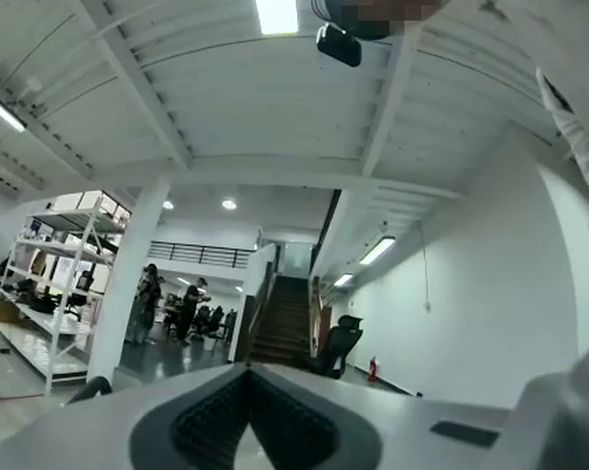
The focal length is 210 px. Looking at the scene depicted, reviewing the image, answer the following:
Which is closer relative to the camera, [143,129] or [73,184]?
[143,129]

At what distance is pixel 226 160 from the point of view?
220.0 centimetres

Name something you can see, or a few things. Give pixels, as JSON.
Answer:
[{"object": "ribbed white ceiling", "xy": [156, 63]}]

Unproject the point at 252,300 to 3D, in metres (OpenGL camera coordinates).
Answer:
(-0.716, -1.146, -3.461)

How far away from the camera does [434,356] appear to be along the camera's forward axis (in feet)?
7.15

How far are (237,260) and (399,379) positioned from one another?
5.00 m

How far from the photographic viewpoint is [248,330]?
328.2 cm

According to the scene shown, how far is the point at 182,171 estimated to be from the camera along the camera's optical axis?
7.040 ft

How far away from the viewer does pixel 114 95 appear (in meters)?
1.36

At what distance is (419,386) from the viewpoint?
220.4 centimetres

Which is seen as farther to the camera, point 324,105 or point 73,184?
point 73,184

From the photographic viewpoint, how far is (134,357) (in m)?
1.86

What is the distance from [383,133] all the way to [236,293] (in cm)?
567.7

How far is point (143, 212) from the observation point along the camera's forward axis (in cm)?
191.8

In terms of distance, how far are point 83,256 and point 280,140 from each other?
2508 mm

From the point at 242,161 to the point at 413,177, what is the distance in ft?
6.05

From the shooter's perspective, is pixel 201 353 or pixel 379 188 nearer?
pixel 379 188

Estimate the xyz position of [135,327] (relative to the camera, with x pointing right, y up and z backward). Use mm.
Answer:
(-2684, -1562, -2667)
